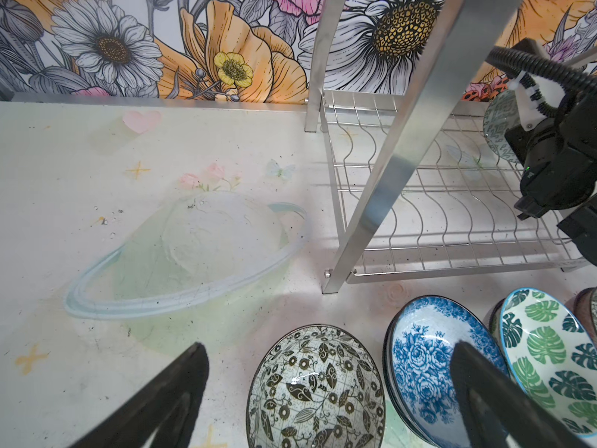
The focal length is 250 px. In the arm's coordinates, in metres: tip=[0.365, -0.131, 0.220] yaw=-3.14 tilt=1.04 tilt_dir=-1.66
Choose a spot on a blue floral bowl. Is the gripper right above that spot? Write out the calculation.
Blue floral bowl: pixel (419, 357)
Where the gripper would land: (298, 378)
Gap right in the image ~ 0.129 m
Gap up in the image ~ 0.018 m
Image right, in the arm's axes = (cos(yaw), sin(yaw)) = (cos(-3.14), sin(-3.14)) = (-1.000, -0.002)
Image up, in the arm's axes = (-sin(yaw), cos(yaw)) = (0.002, -1.000)
Move = gap right * image right + gap up * image up = 0.129 * (-1.000, -0.002) + 0.018 * (0.002, -1.000) = (-0.129, -0.018) m
Target = tip + move = (0.365, -0.131) + (-0.129, -0.018) = (0.236, -0.149) m
Distance to move = sqrt((-0.129)**2 + (-0.018)**2) = 0.130 m
Lined up (within 0.02 m)? 0.130 >= 0.02, so no
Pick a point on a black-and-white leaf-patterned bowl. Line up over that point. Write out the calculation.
Black-and-white leaf-patterned bowl: pixel (316, 388)
Where the gripper would land: (298, 378)
Gap right in the image ~ 0.019 m
Gap up in the image ~ -0.007 m
Image right, in the arm's axes = (cos(yaw), sin(yaw)) = (cos(-3.14), sin(-3.14)) = (-1.000, -0.002)
Image up, in the arm's axes = (-sin(yaw), cos(yaw)) = (0.002, -1.000)
Move = gap right * image right + gap up * image up = 0.019 * (-1.000, -0.002) + (-0.007) * (0.002, -1.000) = (-0.019, 0.007) m
Target = tip + move = (0.365, -0.131) + (-0.019, 0.007) = (0.346, -0.124) m
Distance to move = sqrt((-0.019)**2 + 0.007**2) = 0.02025 m
Lined up already (within 0.02 m)? 0.02025 >= 0.02, so no
